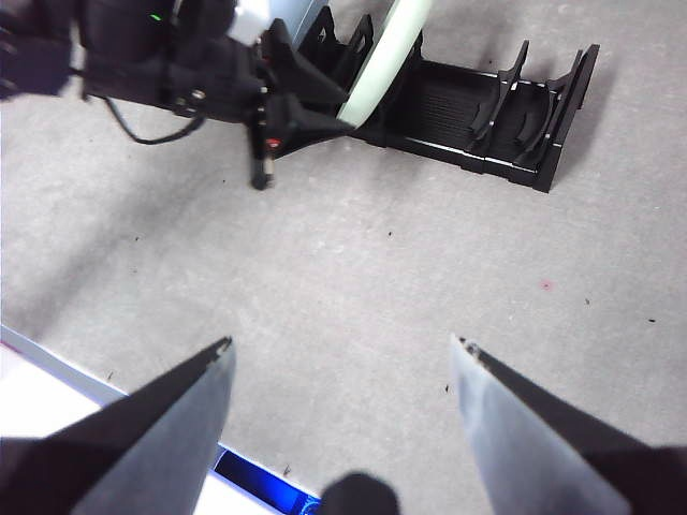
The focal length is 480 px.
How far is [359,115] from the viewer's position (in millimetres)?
443

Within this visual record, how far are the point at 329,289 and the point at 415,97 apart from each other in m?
0.24

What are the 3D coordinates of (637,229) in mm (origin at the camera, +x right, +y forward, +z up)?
(265, 452, 25)

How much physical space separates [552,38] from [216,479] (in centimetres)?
58.6

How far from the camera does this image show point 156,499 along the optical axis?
3.39 inches

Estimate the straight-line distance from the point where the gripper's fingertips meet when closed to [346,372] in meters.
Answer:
0.34

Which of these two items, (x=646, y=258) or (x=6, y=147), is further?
(x=6, y=147)

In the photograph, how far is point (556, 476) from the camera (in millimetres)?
83

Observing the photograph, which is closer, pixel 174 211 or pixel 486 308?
pixel 486 308

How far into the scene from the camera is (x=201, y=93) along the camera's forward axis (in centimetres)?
35.4

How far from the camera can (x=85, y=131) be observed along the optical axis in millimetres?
660

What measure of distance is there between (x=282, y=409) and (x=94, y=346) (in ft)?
0.75

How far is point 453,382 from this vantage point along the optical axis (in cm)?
43.6

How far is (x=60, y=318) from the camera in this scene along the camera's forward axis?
1.811 feet

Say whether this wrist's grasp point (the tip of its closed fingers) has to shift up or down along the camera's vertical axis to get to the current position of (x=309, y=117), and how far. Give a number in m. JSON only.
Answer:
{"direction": "up", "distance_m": 0.137}

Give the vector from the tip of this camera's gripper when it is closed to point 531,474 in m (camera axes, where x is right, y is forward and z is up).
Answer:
(0.034, -0.042, -0.015)

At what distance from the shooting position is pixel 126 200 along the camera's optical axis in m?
0.60

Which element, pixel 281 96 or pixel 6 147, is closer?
pixel 281 96

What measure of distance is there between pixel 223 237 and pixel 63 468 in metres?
0.50

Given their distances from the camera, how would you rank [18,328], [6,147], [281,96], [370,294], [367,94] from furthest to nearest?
[6,147]
[18,328]
[370,294]
[367,94]
[281,96]

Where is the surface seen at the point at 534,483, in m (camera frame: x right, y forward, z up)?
(0.034, 0.091, -0.042)

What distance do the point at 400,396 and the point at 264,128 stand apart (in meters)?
0.26

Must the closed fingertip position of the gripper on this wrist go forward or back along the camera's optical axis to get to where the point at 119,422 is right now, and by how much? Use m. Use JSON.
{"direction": "back", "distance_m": 0.051}

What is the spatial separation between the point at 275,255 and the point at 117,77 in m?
0.24

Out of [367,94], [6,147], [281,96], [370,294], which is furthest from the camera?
[6,147]

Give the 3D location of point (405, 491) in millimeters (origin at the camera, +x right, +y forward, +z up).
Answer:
(45, 411, -200)

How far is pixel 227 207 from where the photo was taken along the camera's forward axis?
0.56 meters
